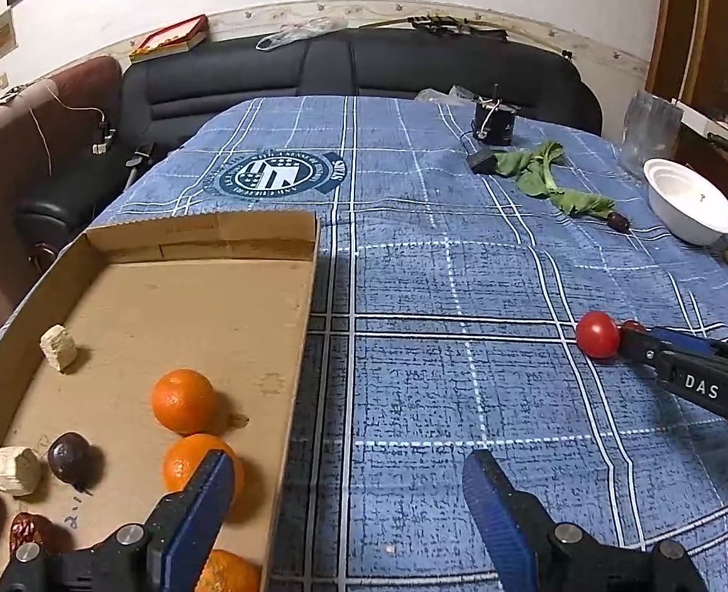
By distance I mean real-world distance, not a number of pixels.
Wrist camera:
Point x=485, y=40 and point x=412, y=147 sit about 41.8 inches from each other.
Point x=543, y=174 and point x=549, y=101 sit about 38.9 inches from each other.
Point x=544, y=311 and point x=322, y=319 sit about 6.0 inches from each other.
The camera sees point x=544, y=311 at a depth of 9.9 inches.
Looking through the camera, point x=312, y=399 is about 7.7 inches away.
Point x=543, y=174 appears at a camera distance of 16.4 inches.
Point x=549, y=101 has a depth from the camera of 44.1 inches.
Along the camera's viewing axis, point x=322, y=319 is 9.4 inches out.
